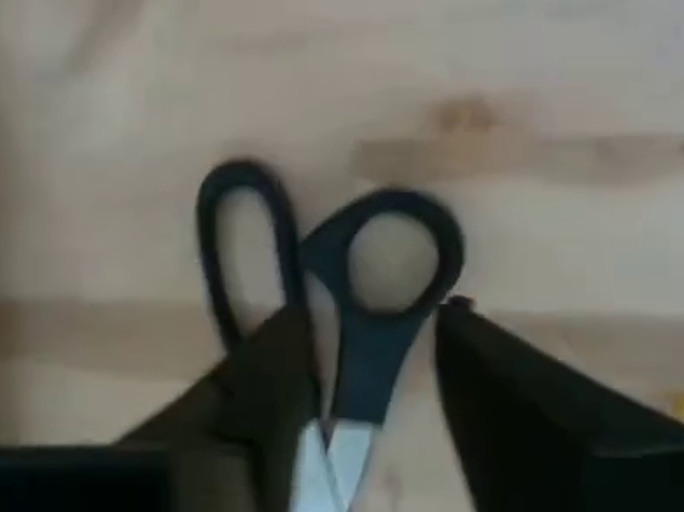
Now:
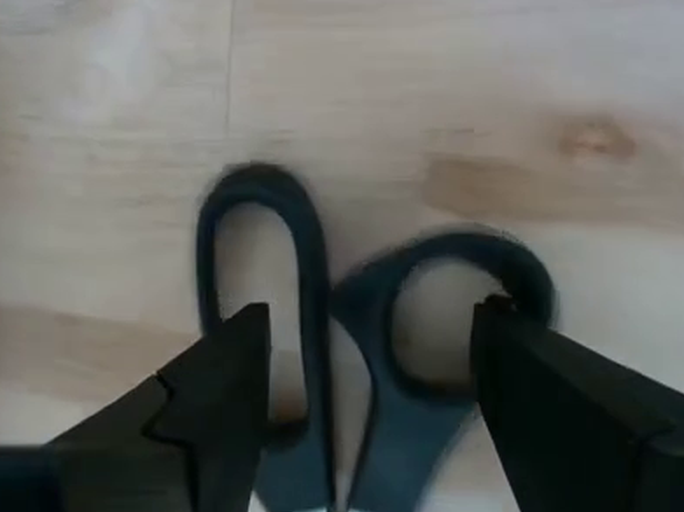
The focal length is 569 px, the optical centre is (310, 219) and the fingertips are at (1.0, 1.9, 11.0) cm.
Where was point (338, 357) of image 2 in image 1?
[313, 301]
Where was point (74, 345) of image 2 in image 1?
[101, 325]
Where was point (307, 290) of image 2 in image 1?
[283, 252]
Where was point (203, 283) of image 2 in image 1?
[207, 259]
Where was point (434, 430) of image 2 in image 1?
[393, 346]
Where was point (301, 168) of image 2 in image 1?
[267, 157]
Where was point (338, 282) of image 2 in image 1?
[303, 239]
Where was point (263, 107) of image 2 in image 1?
[231, 115]
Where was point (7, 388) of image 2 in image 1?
[48, 370]
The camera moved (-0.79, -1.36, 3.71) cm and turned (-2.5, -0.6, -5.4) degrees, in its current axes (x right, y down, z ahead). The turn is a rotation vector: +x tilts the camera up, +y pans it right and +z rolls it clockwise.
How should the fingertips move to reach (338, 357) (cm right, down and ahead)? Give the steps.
Match in image 1: (313, 301)
Lens distortion: small
With the camera's turn undone = (313, 301) rotated by (2.5, 0.6, 5.4) degrees = (312, 276)
Parallax in y = 276 − 357 = -81 px
Pixels from centre = 276 − 219 = 57 px
Depth = (focal length × move down − pixels from centre × move ahead) / parallax = (569 × (-1.36) − 57 × 3.71) / (-81) = (-773.84 − 211.47) / (-81) = -985.31 / (-81) = 12.2 cm
Right of the camera = (x − centre x) × depth / focal length = (338 − 310) × 12.2 / 569 = 0.6 cm
Down from the camera = (y − centre y) × depth / focal length = (357 − 219) × 12.2 / 569 = 3.0 cm
From the fingertips = (right, down, depth) − fingertips = (0.6, 3.0, 12.2) − (1.0, 1.9, 11.0) = (-0.4, 1.1, 1.2) cm
Between the fingers? maybe
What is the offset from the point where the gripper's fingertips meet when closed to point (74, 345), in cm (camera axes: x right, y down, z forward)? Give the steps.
Match in image 1: (101, 325)
Lens distortion: small
With the camera's turn undone = (101, 325) rotated by (2.5, 0.6, 5.4) degrees = (101, 280)
Parallax in y = 280 − 345 = -65 px
Pixels from centre = 280 − 219 = 61 px
Depth = (focal length × move down − pixels from centre × move ahead) / parallax = (569 × (-1.36) − 61 × 3.71) / (-65) = (-773.84 − 226.31) / (-65) = -1000.15 / (-65) = 15.4 cm
Right of the camera = (x − centre x) × depth / focal length = (74 − 310) × 15.4 / 569 = -6.4 cm
Down from the camera = (y − centre y) × depth / focal length = (345 − 219) × 15.4 / 569 = 3.4 cm
From the fingertips = (right, down, depth) − fingertips = (-6.4, 3.4, 15.4) − (1.0, 1.9, 11.0) = (-7.4, 1.5, 4.4) cm
Between the fingers? no
